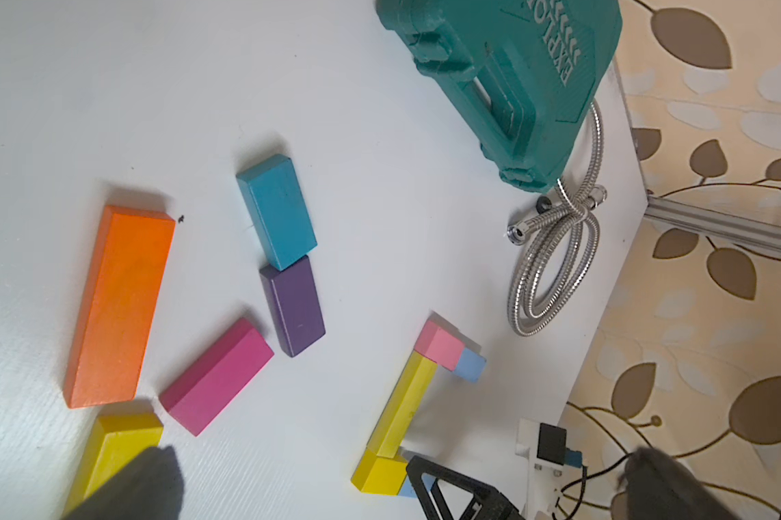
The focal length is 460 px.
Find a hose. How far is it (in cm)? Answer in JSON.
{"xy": [562, 218], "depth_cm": 53.0}
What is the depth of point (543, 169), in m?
0.405
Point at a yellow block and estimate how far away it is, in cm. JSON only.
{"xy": [402, 406], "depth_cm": 41.0}
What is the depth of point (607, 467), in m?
0.783
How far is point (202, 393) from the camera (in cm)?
26.0
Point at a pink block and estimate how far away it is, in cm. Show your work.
Pixel: (210, 382)
Opposite edges: (199, 358), (236, 394)
Span in pixels = sqrt((236 - 199)^2 + (394 - 358)^2) = 52 px
Real span ≈ 3.0 cm
Distance from the camera = focal length * real span / span in pixels = 460 * 3.0 / 52 = 26.5 cm
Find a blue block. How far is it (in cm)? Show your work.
Pixel: (270, 186)
Opposite edges: (261, 162), (296, 261)
Span in pixels = sqrt((296 - 261)^2 + (261 - 162)^2) = 105 px
Real span ≈ 6.2 cm
Distance from the camera = focal length * real span / span in pixels = 460 * 6.2 / 105 = 27.2 cm
